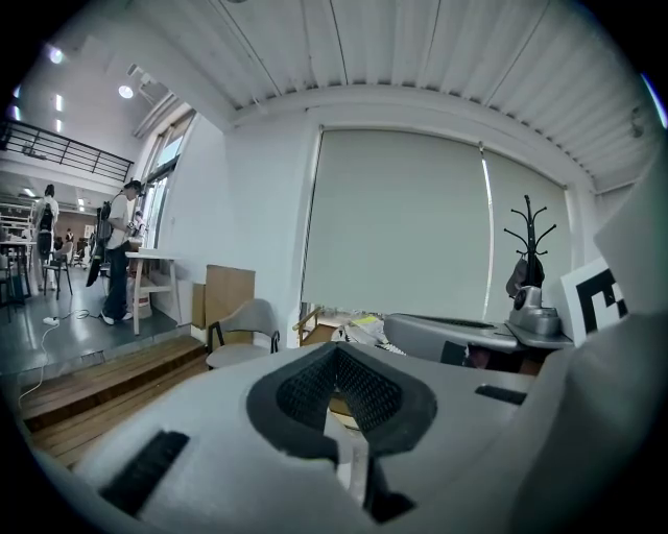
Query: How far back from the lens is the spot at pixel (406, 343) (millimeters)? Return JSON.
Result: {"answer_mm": 108}
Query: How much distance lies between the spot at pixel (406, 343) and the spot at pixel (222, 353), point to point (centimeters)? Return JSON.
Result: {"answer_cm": 126.8}
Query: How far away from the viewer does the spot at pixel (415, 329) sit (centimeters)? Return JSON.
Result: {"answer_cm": 10.4}
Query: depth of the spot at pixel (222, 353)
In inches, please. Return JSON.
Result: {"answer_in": 35.1}
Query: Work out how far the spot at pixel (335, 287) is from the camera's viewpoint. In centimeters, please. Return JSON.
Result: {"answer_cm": 133.5}
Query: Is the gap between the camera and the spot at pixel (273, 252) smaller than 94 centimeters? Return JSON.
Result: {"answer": false}
